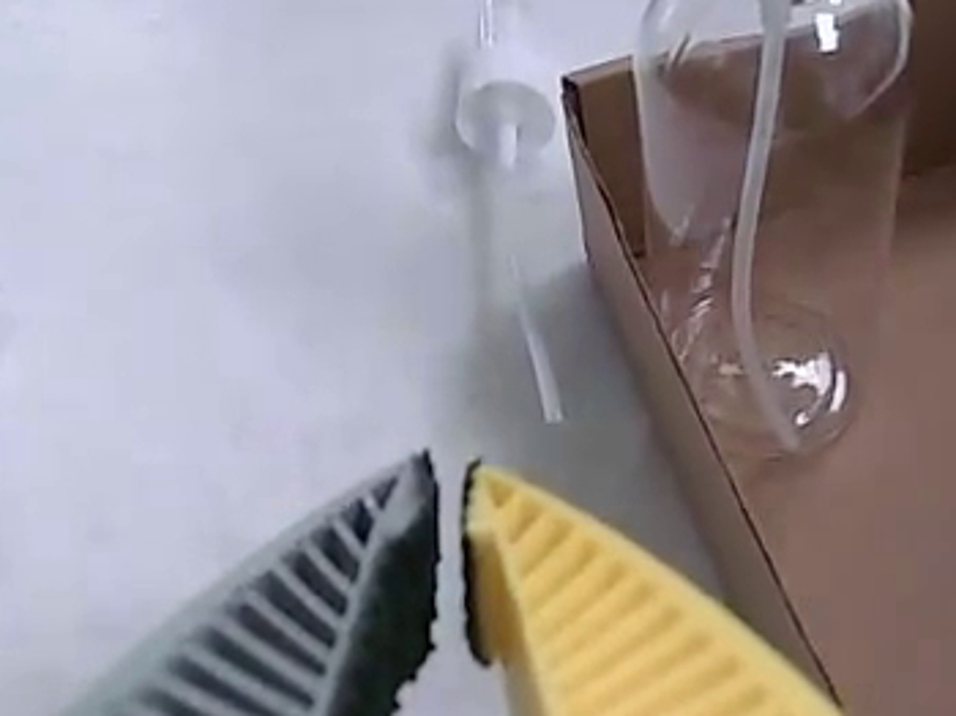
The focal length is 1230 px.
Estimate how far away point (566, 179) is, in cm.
28.7
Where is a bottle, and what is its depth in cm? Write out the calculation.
Location: (771, 56)
Opposite edges: (643, 24), (908, 24)
Size in the image = 908 - 643 = 265 px
Actual size ≈ 3.8 cm
Depth = focal length * actual size / size in the image = 1230 * 3.8 / 265 = 17.6 cm
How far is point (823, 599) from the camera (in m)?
0.212
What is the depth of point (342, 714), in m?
0.095
